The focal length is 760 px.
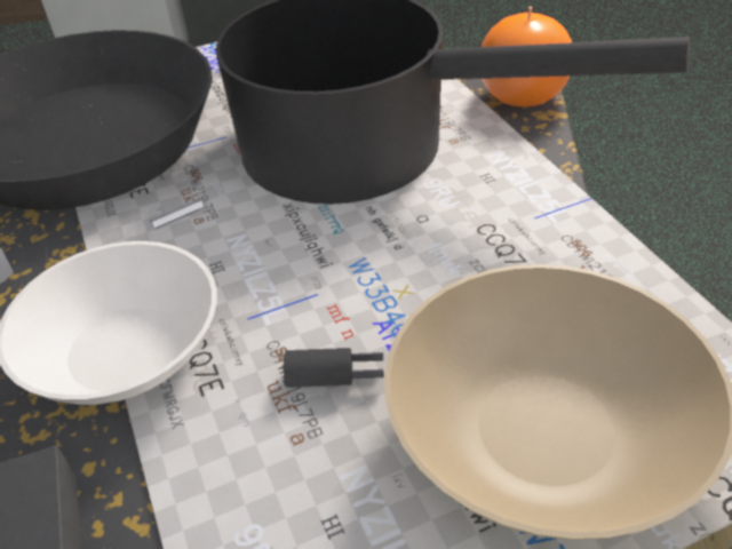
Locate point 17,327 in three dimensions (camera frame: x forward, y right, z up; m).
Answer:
(0.458, -0.210, -0.032)

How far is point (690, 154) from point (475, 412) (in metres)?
1.934

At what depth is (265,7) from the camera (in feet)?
2.017

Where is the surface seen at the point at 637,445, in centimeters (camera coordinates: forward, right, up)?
(39.6, 14.2, -8.9)

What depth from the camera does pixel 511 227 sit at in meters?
0.539

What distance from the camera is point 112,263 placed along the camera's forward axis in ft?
1.634

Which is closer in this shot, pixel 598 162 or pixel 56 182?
pixel 56 182

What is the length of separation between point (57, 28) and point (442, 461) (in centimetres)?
228.3

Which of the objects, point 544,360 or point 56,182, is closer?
point 544,360

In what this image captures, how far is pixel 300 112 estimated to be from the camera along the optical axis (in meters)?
0.517

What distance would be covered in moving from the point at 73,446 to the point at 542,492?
259mm

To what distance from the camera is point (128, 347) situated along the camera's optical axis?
1.551 ft

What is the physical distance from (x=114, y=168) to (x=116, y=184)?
0.023m

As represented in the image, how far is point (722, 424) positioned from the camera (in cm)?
36.2

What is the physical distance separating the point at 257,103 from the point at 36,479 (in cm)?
28.2

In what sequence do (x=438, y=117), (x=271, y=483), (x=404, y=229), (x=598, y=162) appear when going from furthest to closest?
1. (x=598, y=162)
2. (x=438, y=117)
3. (x=404, y=229)
4. (x=271, y=483)

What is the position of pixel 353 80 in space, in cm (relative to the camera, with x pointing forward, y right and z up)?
(67.9, -1.1, 17.4)

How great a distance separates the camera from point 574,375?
0.433m

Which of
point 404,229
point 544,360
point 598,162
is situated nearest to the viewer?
point 544,360

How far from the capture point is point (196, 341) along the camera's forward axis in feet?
1.407

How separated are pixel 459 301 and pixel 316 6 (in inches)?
12.73

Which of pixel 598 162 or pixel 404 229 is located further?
pixel 598 162

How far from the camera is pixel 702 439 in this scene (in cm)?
36.9
